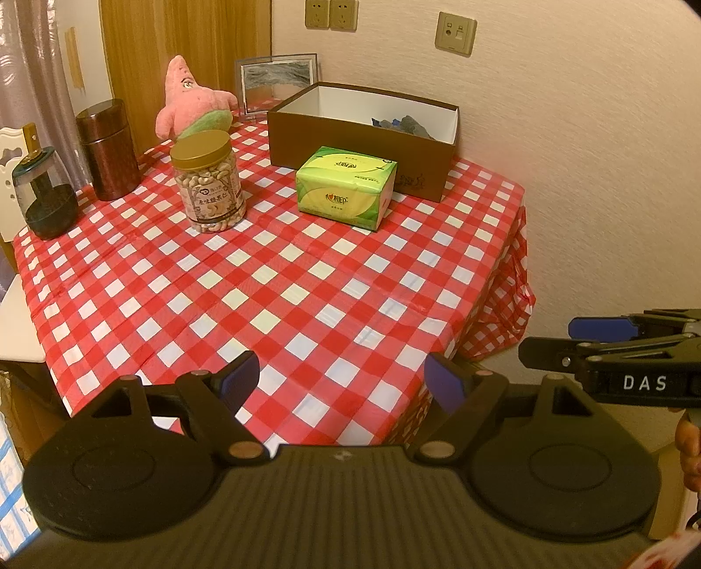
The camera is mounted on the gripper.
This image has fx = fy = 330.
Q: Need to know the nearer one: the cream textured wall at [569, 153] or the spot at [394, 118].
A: Measured from the camera, the closer of the cream textured wall at [569, 153] and the spot at [394, 118] is the cream textured wall at [569, 153].
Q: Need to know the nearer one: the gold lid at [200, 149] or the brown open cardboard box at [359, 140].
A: Measured from the camera, the closer of the gold lid at [200, 149] and the brown open cardboard box at [359, 140] is the gold lid.
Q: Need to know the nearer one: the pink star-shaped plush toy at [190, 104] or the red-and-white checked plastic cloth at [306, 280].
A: Measured from the camera, the closer of the pink star-shaped plush toy at [190, 104] and the red-and-white checked plastic cloth at [306, 280] is the red-and-white checked plastic cloth.
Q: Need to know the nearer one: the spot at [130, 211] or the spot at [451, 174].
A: Measured from the camera, the closer of the spot at [130, 211] and the spot at [451, 174] is the spot at [130, 211].
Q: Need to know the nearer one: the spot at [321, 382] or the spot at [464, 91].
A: Measured from the camera, the closer of the spot at [321, 382] and the spot at [464, 91] is the spot at [321, 382].
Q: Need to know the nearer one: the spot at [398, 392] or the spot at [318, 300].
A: Measured from the camera, the closer of the spot at [398, 392] and the spot at [318, 300] is the spot at [398, 392].
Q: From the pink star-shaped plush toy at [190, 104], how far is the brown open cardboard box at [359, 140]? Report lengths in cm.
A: Straight-line distance, the pink star-shaped plush toy at [190, 104] to the brown open cardboard box at [359, 140]: 40.1 cm.
